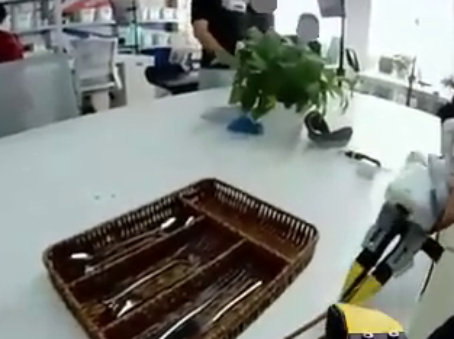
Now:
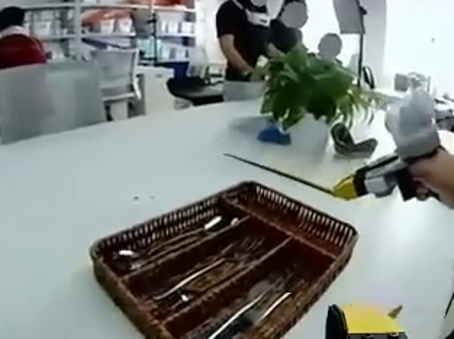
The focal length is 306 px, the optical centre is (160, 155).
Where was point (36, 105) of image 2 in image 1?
[12, 102]
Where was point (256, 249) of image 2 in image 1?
[210, 251]
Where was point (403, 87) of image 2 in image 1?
[388, 69]
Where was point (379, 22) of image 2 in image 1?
[363, 4]
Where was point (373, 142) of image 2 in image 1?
[348, 131]
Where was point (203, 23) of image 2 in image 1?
[184, 9]
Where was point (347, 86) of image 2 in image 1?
[319, 73]
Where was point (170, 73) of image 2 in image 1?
[150, 60]
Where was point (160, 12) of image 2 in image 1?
out of view
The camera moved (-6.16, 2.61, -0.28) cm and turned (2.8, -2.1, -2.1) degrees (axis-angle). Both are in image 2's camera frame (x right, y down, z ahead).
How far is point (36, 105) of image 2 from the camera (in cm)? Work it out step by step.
Same point in image 1: (12, 102)
Lens distortion: too large to triangulate
Estimated depth ≈ 116.7 cm
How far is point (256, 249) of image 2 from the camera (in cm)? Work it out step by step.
Same point in image 1: (210, 251)
Lens distortion: too large to triangulate
Estimated depth ≈ 44.9 cm
